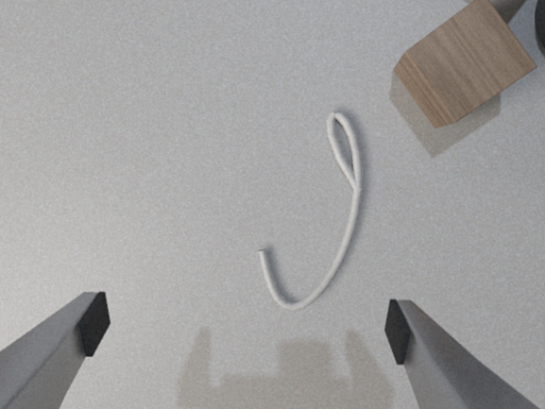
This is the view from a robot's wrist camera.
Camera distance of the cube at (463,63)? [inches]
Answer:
9.2
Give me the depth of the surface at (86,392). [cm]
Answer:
36.7
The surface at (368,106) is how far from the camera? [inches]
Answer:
11.7
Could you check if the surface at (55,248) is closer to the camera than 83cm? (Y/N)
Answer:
Y.
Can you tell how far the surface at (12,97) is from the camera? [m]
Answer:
0.343
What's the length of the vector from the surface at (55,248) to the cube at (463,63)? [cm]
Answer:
35.5
